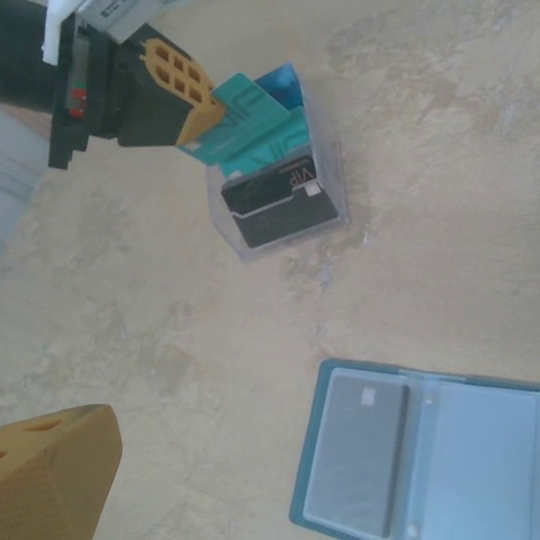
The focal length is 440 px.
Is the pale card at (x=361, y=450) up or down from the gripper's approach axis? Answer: It's down in the gripper's frame.
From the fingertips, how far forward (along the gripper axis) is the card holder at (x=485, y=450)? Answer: 10.4 centimetres.
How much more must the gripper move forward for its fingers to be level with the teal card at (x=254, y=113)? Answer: 28.9 centimetres more.
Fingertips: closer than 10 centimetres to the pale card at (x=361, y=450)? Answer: No
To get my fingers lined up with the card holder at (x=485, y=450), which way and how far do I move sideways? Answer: Something like 8.1 centimetres to the right.
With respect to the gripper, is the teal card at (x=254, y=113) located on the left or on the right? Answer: It's left for the teal card at (x=254, y=113).
